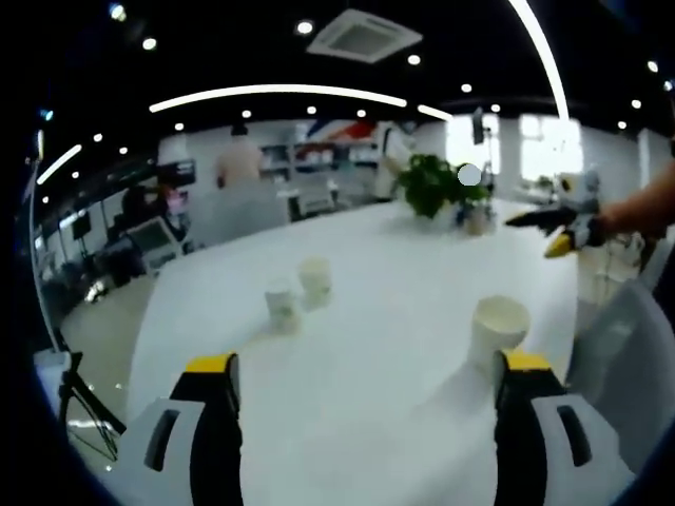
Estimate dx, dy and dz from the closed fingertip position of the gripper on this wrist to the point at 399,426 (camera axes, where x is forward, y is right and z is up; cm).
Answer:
(7.6, 4.6, -13.8)

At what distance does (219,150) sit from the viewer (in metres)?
3.780

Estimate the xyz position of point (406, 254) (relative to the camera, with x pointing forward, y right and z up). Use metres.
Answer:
(0.662, 0.138, 0.015)

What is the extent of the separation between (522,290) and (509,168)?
5636 mm

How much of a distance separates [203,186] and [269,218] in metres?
4.172

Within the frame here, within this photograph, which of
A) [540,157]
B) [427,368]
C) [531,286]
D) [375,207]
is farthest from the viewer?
[540,157]

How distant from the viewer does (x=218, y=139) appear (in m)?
3.691

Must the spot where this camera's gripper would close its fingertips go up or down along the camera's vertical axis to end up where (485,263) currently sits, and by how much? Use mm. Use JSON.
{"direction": "up", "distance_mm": 41}

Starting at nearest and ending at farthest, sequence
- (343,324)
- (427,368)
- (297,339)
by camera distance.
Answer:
(427,368)
(297,339)
(343,324)

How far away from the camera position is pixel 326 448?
0.177 metres

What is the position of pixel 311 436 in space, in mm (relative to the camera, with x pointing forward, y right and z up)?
(190, -55, -199)

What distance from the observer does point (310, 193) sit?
9.499ft

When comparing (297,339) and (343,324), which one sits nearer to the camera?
(297,339)

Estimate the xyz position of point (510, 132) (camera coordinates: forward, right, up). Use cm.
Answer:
(393.7, 369.8, 312.3)

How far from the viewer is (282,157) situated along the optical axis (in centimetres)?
466.4

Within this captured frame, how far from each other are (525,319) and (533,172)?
18.844 feet

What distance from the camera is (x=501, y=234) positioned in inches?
31.21

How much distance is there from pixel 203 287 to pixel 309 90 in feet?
12.738

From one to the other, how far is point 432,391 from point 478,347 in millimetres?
82

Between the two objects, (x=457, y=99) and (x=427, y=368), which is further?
(x=457, y=99)

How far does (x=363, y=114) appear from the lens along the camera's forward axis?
553.5 cm

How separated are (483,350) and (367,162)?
6316 mm

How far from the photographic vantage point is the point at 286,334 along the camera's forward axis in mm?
364

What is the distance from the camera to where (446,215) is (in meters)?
0.834

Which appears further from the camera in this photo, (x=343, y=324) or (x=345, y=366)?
(x=343, y=324)

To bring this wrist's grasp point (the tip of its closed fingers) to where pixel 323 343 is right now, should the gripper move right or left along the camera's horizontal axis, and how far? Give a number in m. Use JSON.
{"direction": "left", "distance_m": 0.057}

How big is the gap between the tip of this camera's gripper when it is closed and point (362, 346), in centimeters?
22.4
